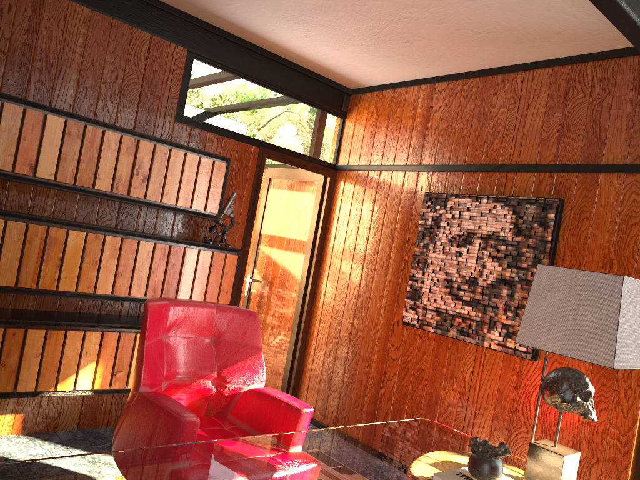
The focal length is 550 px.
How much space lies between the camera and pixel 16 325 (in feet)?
8.91

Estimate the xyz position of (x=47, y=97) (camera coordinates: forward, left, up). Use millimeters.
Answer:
(2969, 1458, 765)

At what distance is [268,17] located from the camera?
3.25m

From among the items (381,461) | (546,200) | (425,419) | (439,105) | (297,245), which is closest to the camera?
(381,461)

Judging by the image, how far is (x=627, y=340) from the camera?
5.49 ft

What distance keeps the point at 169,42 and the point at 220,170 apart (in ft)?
2.80

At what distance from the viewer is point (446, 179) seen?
357 cm

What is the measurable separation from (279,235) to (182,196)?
150 cm

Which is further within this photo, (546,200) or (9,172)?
(546,200)

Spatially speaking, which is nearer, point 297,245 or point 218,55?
point 218,55

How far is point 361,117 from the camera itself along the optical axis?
13.9 ft

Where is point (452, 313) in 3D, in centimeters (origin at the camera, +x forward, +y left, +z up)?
(331, -79, -44)

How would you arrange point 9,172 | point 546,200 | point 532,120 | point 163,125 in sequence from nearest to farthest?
point 9,172, point 546,200, point 532,120, point 163,125

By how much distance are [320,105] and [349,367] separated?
6.41 ft

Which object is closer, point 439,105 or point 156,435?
point 156,435

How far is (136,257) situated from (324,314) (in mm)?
1638

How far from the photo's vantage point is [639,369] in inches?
102

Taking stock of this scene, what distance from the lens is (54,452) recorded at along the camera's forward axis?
2.89m

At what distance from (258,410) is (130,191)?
140 cm

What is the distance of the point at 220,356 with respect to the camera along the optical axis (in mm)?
2511

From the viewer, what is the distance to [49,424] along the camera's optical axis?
3.14 metres

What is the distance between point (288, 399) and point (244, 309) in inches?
19.6

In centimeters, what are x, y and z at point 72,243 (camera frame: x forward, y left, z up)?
(282, 126, -2)
